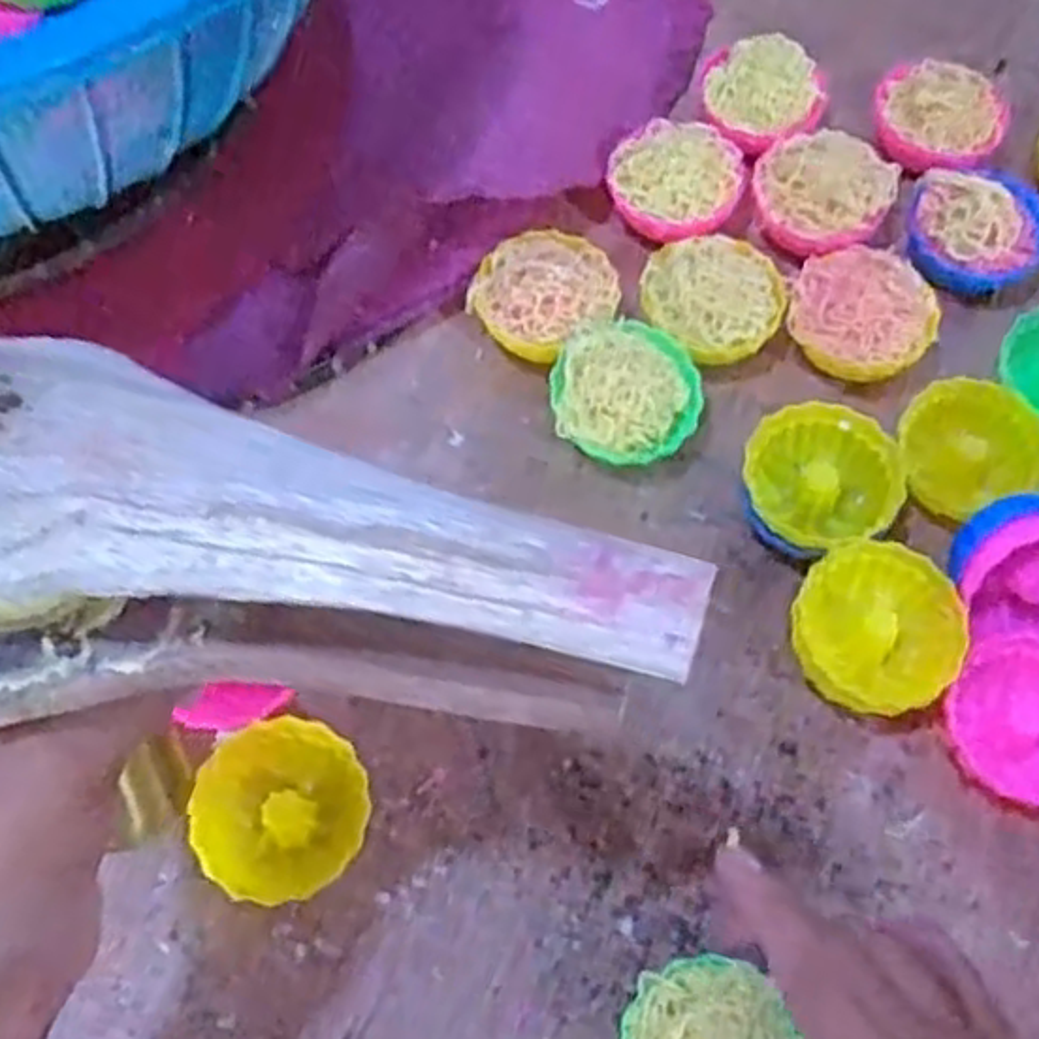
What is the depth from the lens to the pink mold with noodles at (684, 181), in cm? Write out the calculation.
Opposite edges: (604, 181), (746, 181)
Real size across the line of sight ≈ 6.6 cm
Size in pixels = 746 − 604 = 142 px
Focal length ≈ 1130 px
Distance = focal length × real size / size in pixels = 1130 × 6.6 / 142 = 52.5 cm
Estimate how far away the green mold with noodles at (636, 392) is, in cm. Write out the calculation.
Opposite edges: (548, 394), (704, 394)
Real size across the line of sight ≈ 6.5 cm
Size in pixels = 704 − 548 = 156 px
Distance = focal length × real size / size in pixels = 1130 × 6.5 / 156 = 47.1 cm
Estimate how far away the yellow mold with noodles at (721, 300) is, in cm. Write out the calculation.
Opposite edges: (637, 300), (787, 300)
Real size across the line of sight ≈ 6.6 cm
Size in pixels = 787 − 637 = 150 px
Distance = focal length × real size / size in pixels = 1130 × 6.6 / 150 = 49.7 cm
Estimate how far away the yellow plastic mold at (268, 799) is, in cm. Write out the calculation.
Opposite edges: (278, 715), (278, 906)
Real size across the line of sight ≈ 6.8 cm
Size in pixels = 906 − 715 = 191 px
Distance = focal length × real size / size in pixels = 1130 × 6.8 / 191 = 40.2 cm
